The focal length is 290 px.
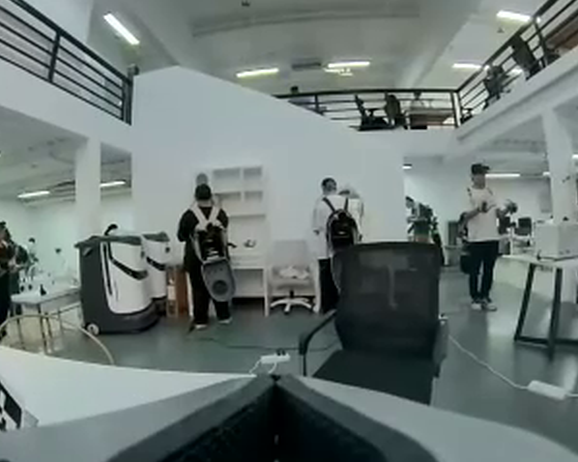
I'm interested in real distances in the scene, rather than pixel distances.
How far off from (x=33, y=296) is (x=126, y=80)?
3.755 metres

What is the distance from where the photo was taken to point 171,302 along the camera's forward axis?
3.579 meters

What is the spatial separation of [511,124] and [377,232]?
100.59 inches

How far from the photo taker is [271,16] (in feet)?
19.260

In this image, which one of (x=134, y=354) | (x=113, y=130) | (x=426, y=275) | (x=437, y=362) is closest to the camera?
(x=437, y=362)

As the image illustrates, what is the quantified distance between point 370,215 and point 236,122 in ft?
7.381

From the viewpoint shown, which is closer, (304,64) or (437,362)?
(437,362)

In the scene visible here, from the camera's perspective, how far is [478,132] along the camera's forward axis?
443.5 cm

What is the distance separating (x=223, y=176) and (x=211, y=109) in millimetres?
1068

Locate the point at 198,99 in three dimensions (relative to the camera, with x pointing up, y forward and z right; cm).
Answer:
(196.6, 402.6, -133.7)

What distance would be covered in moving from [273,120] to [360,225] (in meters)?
1.859

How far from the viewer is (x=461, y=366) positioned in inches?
76.85

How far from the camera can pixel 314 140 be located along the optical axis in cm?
389.0

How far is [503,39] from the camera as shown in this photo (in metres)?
5.333

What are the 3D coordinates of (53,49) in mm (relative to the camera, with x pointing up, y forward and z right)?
(2328, 2709, -2949)

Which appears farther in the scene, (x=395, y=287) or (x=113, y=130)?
(x=113, y=130)

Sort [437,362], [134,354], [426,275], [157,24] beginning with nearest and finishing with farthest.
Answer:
[437,362], [426,275], [134,354], [157,24]

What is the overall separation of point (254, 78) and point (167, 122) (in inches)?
207.73

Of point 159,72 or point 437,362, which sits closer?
point 437,362

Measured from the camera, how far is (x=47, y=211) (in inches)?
249.32

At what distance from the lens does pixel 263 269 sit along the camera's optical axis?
11.674 feet

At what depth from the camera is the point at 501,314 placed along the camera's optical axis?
9.457ft

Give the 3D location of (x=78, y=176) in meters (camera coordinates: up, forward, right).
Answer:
(0.738, 3.351, -2.810)
